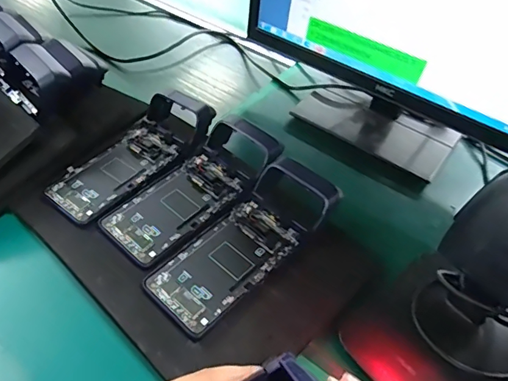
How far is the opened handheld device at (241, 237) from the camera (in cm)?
44.9
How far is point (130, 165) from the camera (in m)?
0.504
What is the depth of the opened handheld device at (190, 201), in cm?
49.3
